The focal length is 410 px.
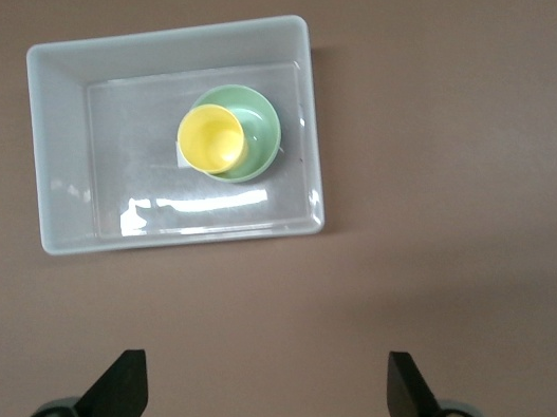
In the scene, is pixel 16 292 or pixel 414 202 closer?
pixel 414 202

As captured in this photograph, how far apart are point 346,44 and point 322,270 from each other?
12.01 inches

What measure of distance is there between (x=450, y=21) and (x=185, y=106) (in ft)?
1.23

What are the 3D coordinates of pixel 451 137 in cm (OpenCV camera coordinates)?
(23.0, -9.4, 53.8)

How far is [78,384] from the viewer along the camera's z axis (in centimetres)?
56.2

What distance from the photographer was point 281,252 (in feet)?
1.80

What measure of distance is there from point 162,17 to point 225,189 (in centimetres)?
25.4

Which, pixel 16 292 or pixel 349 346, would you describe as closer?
pixel 349 346

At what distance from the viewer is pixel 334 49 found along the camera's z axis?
554mm

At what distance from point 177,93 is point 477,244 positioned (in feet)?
1.48

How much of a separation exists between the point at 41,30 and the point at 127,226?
0.30 m

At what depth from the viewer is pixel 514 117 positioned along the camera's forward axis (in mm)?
533

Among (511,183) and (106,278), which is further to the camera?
(106,278)

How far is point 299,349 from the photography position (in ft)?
1.77

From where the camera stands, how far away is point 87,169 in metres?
0.57

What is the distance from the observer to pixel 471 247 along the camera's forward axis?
20.85 inches

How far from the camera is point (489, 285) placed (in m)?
0.53

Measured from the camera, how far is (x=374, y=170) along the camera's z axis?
54.3cm

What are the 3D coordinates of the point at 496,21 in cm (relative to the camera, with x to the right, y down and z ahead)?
(29.0, -24.9, 53.9)

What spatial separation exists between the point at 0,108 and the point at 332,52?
46.7cm

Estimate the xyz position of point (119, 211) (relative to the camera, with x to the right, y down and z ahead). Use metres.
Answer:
(-0.216, 0.005, 0.567)
